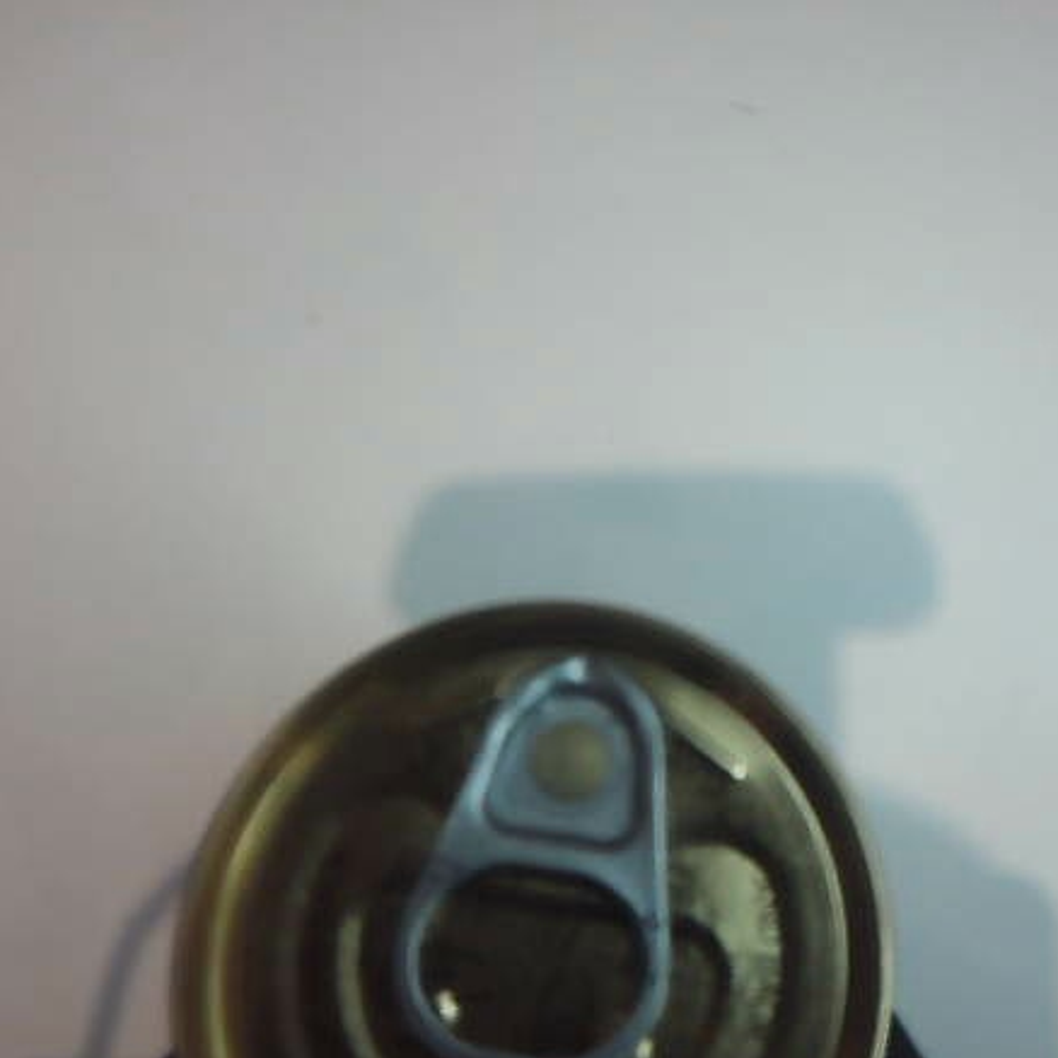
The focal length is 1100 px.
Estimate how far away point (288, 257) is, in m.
0.194
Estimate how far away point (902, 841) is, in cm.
16.4
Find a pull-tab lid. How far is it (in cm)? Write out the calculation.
Position in the image: (537, 894)
Edge pixels: (194, 881), (873, 881)
Size in pixels = 873 − 194 = 679 px
Physical size ≈ 5.2 cm
Distance from the camera = focal length × physical size / size in pixels = 1100 × 5.2 / 679 = 8.4 cm
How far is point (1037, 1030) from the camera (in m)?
0.156
